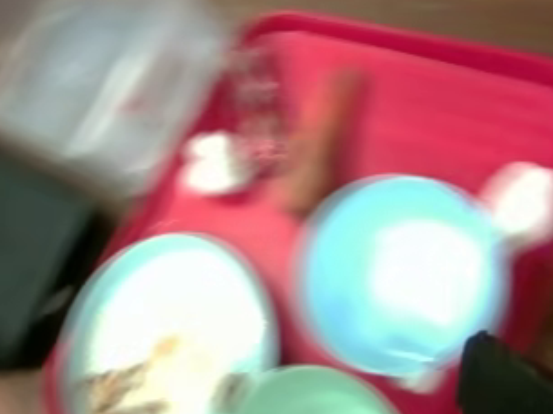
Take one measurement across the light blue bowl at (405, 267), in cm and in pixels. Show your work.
Actual size ≈ 12.2 cm
Edge pixels: (403, 177), (403, 376)
Size in the image = 376 − 177 = 199 px
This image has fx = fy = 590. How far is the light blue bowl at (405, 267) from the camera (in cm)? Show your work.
Distance from the camera = focal length × actual size ÷ size in the image = 590 × 12.2 ÷ 199 = 36.2 cm
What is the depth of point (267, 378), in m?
0.366
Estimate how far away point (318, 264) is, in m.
0.380
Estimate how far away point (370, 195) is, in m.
0.377
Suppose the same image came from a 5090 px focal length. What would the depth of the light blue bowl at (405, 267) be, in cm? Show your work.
Distance from the camera = focal length × actual size ÷ size in the image = 5090 × 12.2 ÷ 199 = 312.1 cm
